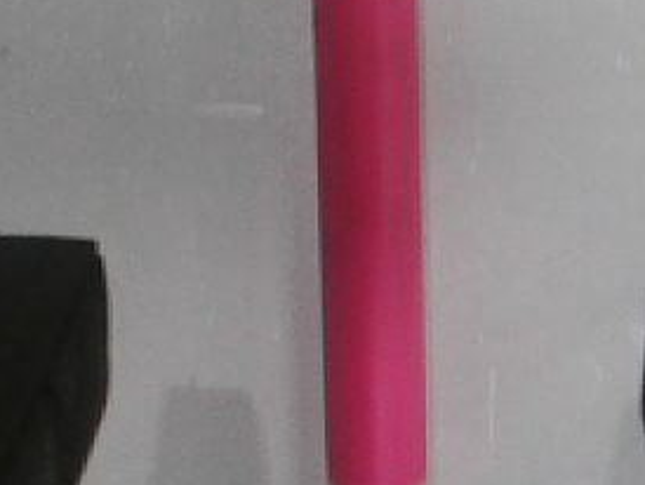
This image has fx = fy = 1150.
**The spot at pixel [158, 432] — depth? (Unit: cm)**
18.8 cm

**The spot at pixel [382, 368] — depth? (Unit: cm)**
17.0 cm

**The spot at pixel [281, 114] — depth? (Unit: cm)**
17.8 cm

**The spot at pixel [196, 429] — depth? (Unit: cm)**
18.8 cm

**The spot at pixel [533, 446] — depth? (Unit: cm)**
18.4 cm

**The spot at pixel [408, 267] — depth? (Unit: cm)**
16.9 cm

